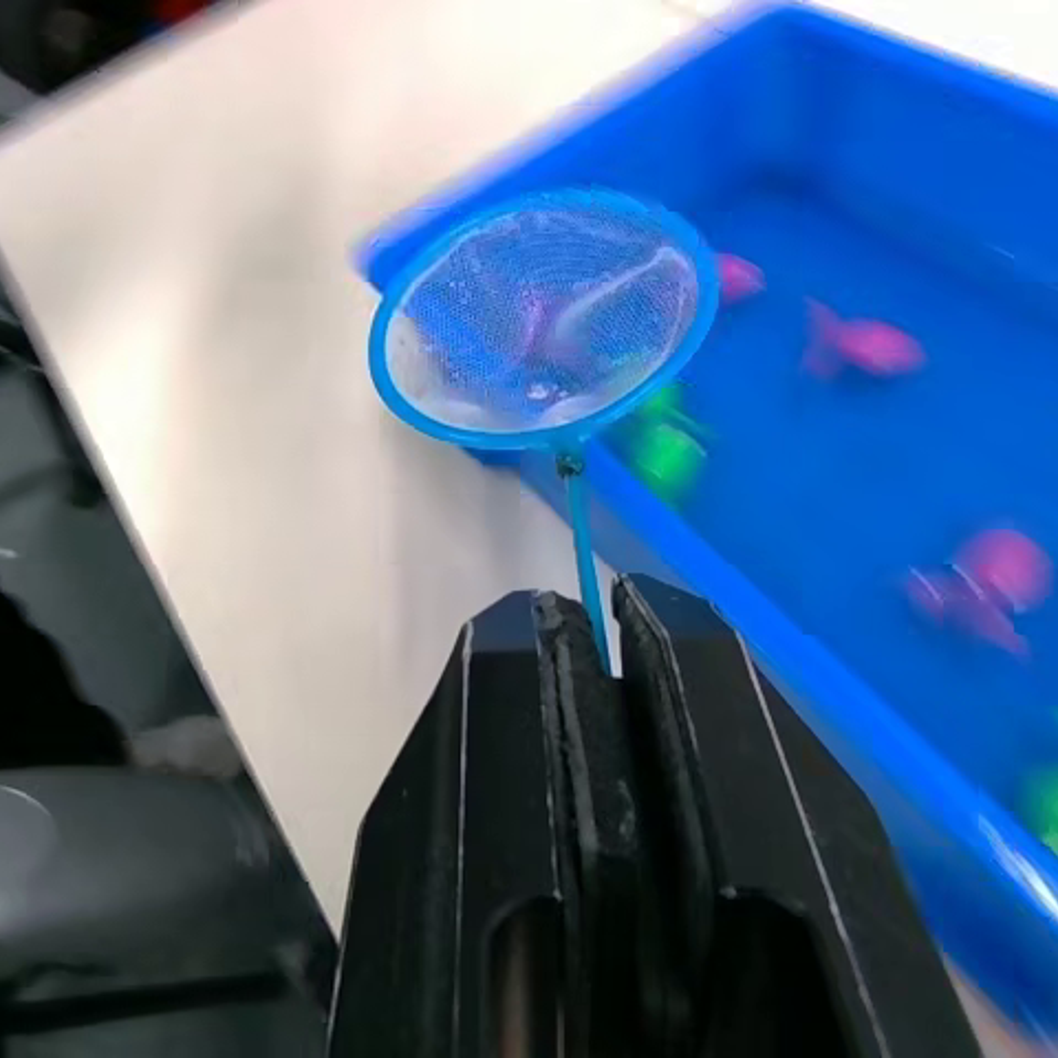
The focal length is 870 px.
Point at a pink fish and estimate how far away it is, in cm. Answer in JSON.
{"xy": [876, 347], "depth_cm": 29.1}
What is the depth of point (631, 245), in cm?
18.8
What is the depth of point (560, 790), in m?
0.06
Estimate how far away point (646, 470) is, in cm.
28.2
